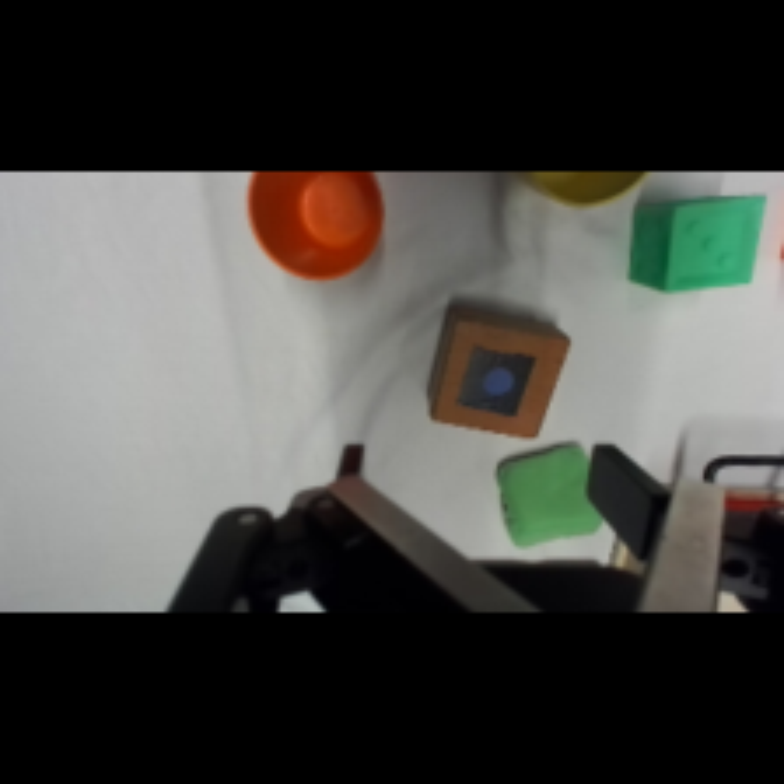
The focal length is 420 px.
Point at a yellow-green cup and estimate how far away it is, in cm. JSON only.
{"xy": [575, 190], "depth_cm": 28.8}
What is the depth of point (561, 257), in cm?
33.3
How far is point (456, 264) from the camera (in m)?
0.336
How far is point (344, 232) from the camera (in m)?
0.325
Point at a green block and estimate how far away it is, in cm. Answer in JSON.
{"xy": [708, 243], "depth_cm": 28.0}
